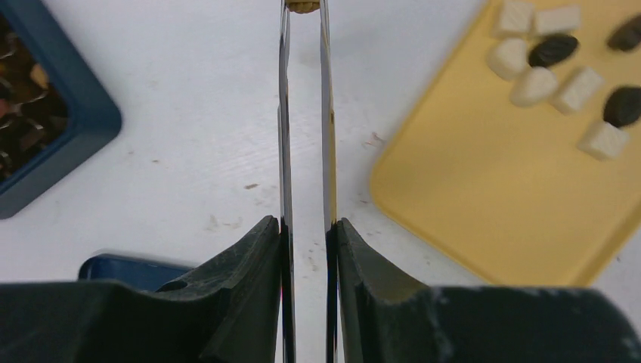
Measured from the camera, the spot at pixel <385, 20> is 28.7 cm away.
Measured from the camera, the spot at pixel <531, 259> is 30.1 cm away.
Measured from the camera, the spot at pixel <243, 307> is 7.2 cm away.
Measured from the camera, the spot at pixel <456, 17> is 28.3 cm away.
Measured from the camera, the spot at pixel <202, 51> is 30.3 cm away.
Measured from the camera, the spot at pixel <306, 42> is 29.5 cm away.
